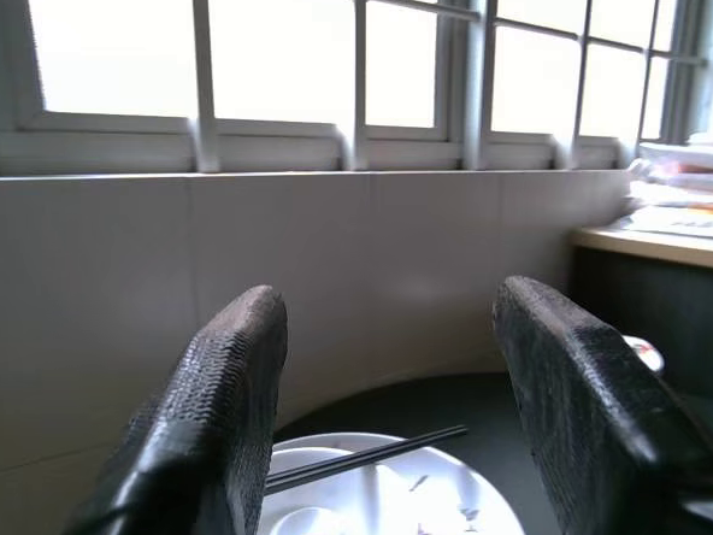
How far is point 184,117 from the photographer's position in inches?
19.67

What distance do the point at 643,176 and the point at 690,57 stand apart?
350 millimetres

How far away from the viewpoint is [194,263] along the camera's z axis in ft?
1.459

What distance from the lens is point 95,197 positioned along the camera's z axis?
0.393 metres

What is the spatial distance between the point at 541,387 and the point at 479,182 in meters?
0.563

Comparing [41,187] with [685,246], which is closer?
[41,187]

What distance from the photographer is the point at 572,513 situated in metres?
0.070

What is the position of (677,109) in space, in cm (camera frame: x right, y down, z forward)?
(61.2, -30.2, 93.5)

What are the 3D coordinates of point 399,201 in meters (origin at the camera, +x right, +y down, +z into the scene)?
(0.048, -0.074, 0.554)

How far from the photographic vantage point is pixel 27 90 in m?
0.427

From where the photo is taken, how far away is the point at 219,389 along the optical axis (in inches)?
2.46

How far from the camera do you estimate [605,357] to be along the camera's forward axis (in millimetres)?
67

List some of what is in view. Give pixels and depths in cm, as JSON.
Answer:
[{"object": "chopsticks", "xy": [364, 454], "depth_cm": 33.7}]

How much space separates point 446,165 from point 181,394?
2.183 ft

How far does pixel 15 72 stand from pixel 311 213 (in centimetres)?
28.7

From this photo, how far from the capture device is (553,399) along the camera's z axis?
7.5 cm

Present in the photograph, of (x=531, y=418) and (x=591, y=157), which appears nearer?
(x=531, y=418)
